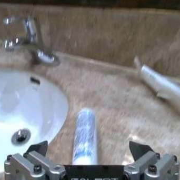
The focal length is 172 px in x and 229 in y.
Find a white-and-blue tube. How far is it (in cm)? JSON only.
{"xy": [84, 134], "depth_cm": 27.3}
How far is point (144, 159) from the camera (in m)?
0.14
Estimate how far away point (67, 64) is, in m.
0.56
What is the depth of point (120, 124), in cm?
34.4
